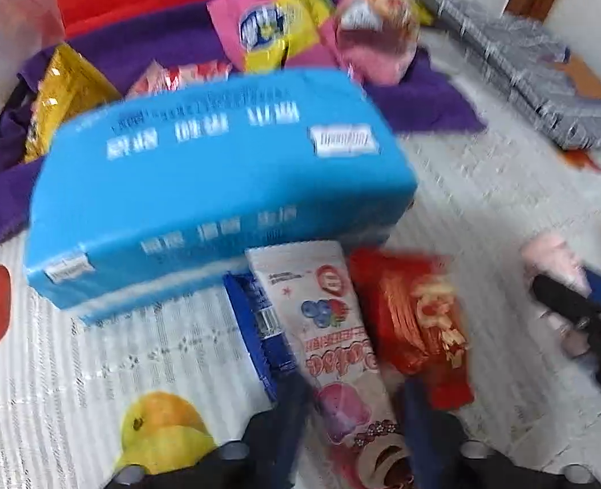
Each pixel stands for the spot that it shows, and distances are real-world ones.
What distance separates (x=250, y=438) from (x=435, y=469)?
48mm

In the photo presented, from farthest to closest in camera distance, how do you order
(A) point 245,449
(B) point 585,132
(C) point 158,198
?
(B) point 585,132, (C) point 158,198, (A) point 245,449

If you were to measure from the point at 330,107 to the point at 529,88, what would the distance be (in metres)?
0.24

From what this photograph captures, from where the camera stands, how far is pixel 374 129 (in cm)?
13.9

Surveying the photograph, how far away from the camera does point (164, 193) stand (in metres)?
0.12

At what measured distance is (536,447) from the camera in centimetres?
11.9

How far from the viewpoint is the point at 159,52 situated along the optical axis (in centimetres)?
27.6

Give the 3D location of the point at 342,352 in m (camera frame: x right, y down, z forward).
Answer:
(0.013, 0.035, 0.110)

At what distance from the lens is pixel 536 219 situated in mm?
200

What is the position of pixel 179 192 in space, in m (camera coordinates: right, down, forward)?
(-0.042, -0.019, 0.115)

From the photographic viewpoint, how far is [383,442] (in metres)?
0.10

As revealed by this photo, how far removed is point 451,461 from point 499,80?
1.169ft

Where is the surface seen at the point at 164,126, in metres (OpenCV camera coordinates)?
(-0.055, -0.048, 0.129)

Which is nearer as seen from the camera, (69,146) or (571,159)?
(69,146)

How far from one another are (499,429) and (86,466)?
19.0 centimetres

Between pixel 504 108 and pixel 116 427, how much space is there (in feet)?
1.21

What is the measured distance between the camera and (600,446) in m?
0.12

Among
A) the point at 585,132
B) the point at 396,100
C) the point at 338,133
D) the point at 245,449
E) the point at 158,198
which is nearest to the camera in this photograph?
the point at 245,449

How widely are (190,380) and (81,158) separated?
10.3cm

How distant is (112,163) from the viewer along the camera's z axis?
11.9 centimetres

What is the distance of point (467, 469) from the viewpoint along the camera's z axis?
0.06m

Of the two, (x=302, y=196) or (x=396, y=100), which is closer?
(x=302, y=196)

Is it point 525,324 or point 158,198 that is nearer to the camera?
point 158,198
